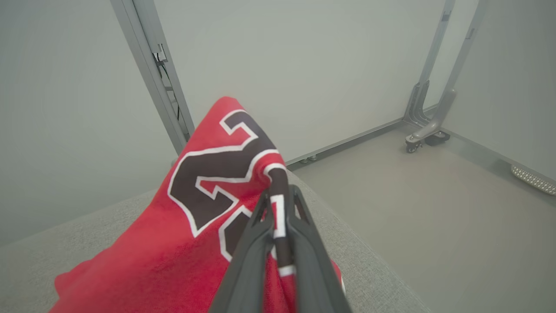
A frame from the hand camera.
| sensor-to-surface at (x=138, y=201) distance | 28.3 centimeters. |
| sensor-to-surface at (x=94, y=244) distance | 23.1 centimeters. |
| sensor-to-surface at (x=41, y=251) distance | 22.6 centimeters. |
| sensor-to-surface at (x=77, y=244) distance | 23.2 centimeters. |
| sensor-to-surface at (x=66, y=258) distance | 21.8 centimeters. |
